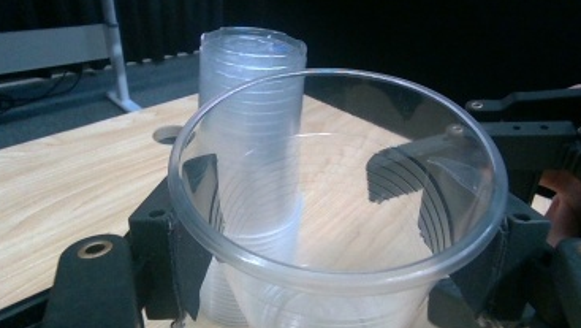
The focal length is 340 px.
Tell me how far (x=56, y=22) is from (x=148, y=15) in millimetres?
532

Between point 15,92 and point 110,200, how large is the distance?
74.49 inches

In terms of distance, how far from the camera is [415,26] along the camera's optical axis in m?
0.893

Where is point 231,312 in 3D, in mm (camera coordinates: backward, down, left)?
(-225, 99, 39)

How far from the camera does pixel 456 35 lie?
841 millimetres

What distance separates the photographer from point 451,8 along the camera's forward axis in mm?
830

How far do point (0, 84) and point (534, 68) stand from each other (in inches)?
87.90

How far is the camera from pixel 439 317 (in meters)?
0.109

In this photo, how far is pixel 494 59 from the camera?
812mm

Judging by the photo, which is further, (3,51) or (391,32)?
(3,51)

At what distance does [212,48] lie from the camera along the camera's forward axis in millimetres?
151

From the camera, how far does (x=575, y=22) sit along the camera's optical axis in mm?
715

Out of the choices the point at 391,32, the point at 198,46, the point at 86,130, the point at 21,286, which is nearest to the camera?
the point at 21,286

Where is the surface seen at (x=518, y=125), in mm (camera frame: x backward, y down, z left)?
(-151, -17, -100)

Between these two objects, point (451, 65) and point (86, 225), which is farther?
point (451, 65)

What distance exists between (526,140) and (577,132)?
0.83 inches

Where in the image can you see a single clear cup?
(334, 217)

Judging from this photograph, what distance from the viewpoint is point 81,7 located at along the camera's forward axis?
1794 mm
